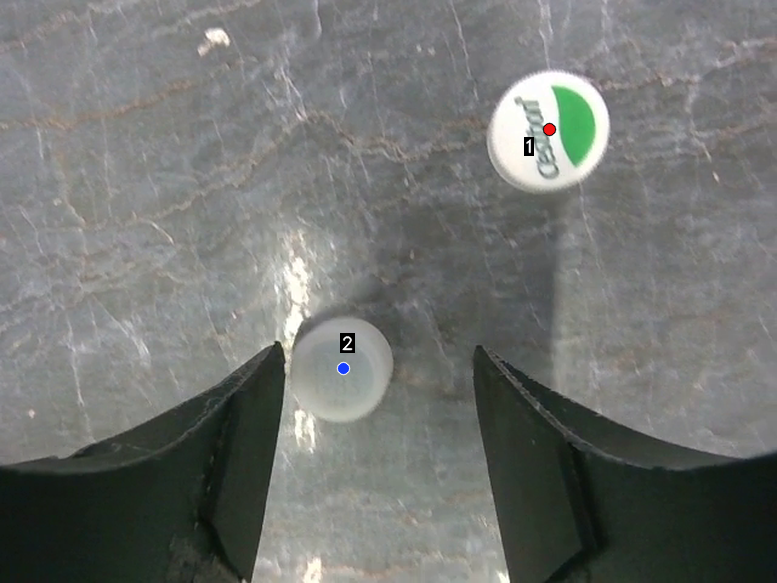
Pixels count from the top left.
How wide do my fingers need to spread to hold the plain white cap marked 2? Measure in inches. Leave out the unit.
1.3
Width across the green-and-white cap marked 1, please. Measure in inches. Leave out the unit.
1.3
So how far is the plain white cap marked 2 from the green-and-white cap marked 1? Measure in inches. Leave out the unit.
3.7
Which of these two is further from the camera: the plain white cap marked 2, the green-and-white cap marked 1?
plain white cap
